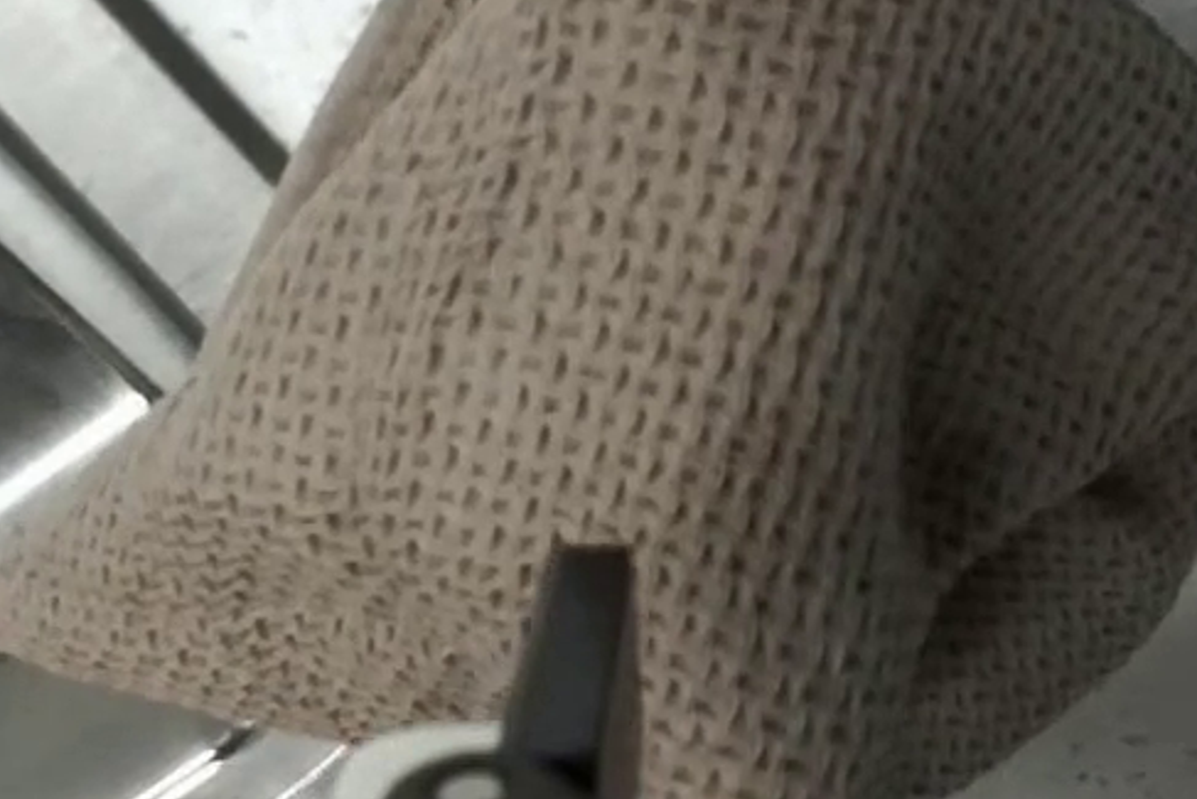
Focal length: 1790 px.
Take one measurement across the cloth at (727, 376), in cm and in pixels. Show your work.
True size ≈ 14.8 cm
Edges: (316, 116), (1144, 640)
Apparent size = sqrt((1144 - 316)^2 + (640 - 116)^2) = 980 px
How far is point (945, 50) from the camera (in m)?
0.219
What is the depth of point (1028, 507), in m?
0.252
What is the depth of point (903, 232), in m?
0.217
